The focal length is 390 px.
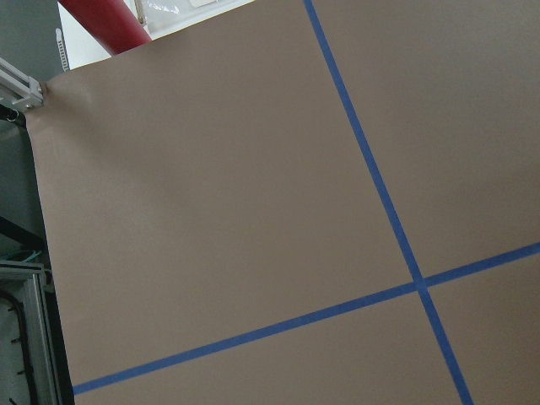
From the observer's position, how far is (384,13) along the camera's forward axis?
1.533 ft

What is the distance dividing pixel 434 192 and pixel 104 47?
0.45m

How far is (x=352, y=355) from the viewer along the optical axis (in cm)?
39.3

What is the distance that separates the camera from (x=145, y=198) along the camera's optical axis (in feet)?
1.51

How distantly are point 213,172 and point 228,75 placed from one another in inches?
4.81

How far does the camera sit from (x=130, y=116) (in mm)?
484

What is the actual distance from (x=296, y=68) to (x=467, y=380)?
0.38 metres

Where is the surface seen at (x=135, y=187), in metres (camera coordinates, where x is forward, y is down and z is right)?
(0.464, -0.020, -0.160)

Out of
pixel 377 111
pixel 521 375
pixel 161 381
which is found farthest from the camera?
pixel 377 111

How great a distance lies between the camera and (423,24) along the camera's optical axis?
1.498 feet

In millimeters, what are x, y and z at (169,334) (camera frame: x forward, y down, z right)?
(423, 140, -109)

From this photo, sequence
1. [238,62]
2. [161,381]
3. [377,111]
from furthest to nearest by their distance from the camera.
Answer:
[238,62], [377,111], [161,381]

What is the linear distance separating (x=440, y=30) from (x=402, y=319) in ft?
1.07

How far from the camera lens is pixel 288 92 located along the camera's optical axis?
0.46 meters

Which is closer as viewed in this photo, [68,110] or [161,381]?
[161,381]

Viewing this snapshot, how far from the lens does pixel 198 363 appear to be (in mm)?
413

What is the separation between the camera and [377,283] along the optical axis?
0.40m

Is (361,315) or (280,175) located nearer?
(361,315)

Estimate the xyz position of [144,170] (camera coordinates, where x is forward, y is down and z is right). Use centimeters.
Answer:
(46.7, -4.0, -14.9)

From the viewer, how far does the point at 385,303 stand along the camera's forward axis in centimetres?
39.8

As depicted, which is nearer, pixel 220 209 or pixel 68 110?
pixel 220 209

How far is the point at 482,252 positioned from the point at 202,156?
31.8 cm

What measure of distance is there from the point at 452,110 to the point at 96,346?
18.48 inches
